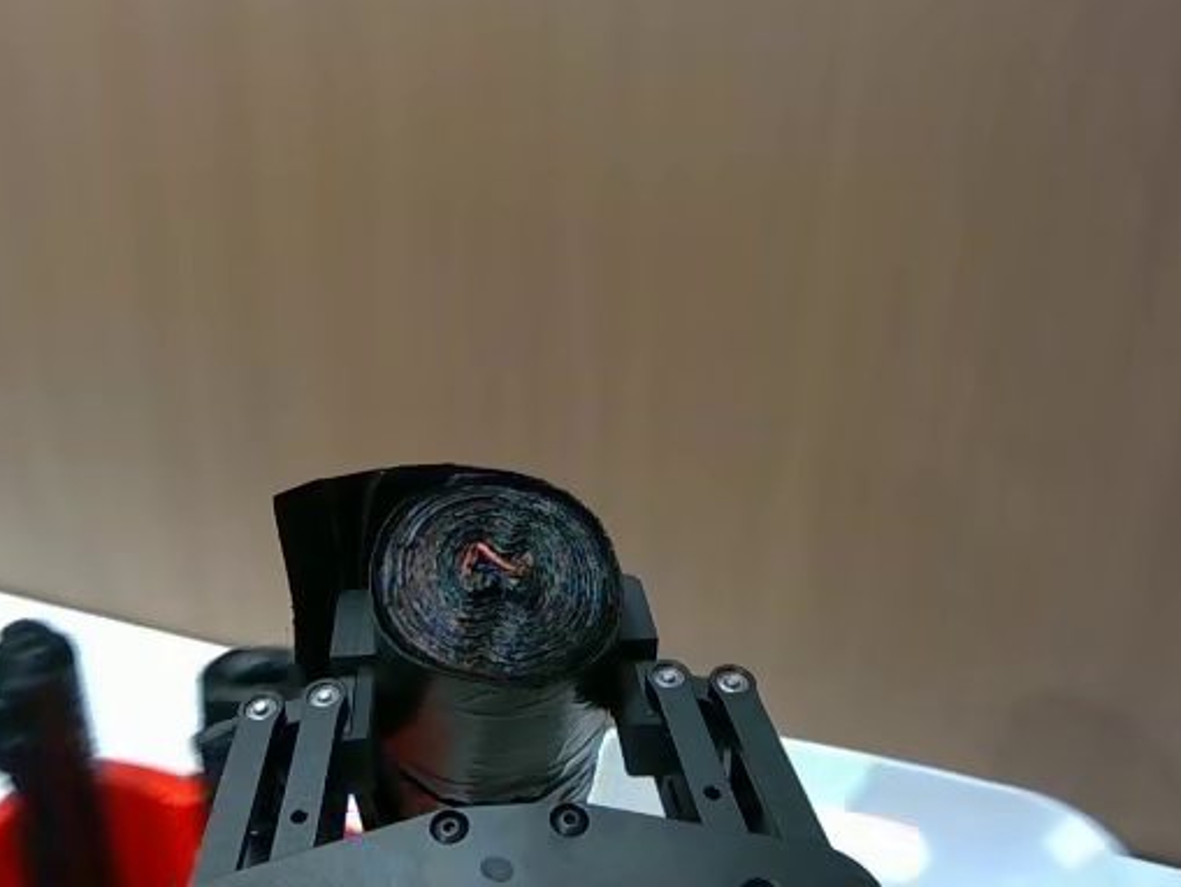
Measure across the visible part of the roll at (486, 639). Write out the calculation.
Real size ≈ 3.5 cm
Edges: (382, 646), (616, 632)
Size in pixels = √((616 − 382)² + (646 − 632)²) = 234 px
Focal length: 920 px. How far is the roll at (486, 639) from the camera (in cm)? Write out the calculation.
Depth = focal length × real size / size in pixels = 920 × 3.5 / 234 = 13.8 cm
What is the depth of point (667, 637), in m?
0.49
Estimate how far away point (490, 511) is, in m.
0.15
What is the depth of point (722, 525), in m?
0.46
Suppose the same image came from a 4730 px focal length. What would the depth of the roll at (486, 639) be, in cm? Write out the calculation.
Depth = focal length × real size / size in pixels = 4730 × 3.5 / 234 = 70.7 cm
